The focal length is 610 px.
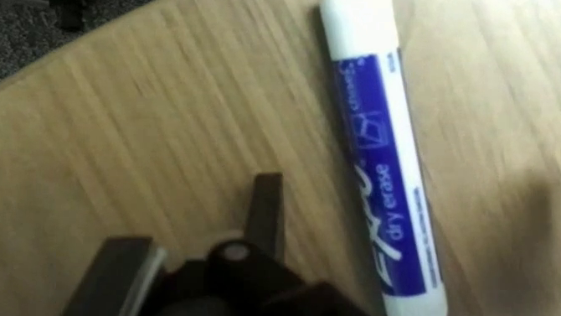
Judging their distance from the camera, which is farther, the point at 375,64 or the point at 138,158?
the point at 138,158

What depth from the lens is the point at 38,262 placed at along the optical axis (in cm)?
18.9

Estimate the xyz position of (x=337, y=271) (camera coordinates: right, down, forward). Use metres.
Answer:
(0.017, 0.034, 0.185)

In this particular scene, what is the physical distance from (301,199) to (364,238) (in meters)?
0.023

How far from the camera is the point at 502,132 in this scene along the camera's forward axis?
177 millimetres

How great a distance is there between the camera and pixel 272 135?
0.590 ft

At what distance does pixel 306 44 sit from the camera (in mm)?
175

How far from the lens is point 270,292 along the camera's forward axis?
10.1 centimetres

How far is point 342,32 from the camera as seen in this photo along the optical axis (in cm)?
16.3

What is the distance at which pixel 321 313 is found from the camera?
0.093 meters

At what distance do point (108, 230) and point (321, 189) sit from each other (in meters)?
0.064

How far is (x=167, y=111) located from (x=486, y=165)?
0.311 feet

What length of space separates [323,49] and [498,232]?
7.6cm

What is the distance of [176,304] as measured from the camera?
0.372 ft

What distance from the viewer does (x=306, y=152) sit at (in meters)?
0.180

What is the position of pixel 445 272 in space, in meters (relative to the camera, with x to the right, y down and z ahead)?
(0.050, 0.035, 0.185)

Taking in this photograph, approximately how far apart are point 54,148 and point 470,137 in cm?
12.2

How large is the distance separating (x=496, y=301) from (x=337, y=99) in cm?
7.9

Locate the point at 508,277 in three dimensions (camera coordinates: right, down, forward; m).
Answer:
(0.070, 0.037, 0.184)

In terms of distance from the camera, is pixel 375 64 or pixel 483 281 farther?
pixel 483 281

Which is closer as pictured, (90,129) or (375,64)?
(375,64)
